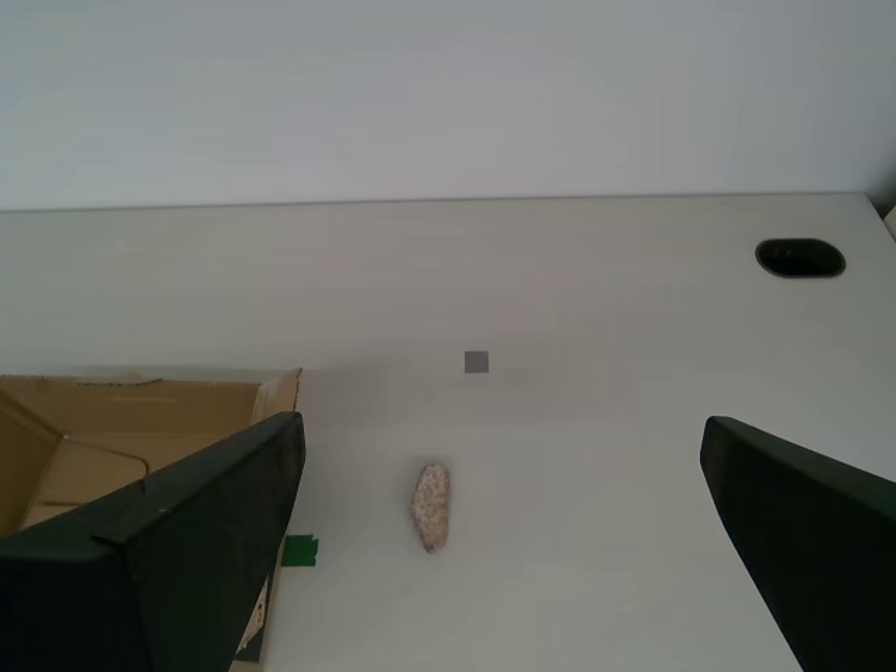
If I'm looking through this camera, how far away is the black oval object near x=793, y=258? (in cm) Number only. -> 63
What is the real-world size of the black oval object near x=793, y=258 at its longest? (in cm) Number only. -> 10
